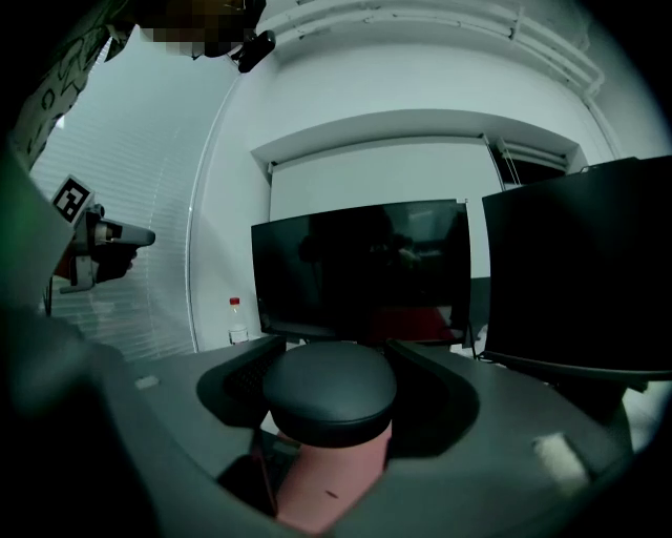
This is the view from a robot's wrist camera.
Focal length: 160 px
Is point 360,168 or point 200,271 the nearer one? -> Point 200,271
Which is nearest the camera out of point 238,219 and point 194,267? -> Point 194,267
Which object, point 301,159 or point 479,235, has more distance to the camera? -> Point 301,159
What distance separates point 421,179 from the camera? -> Approximately 24.7 inches
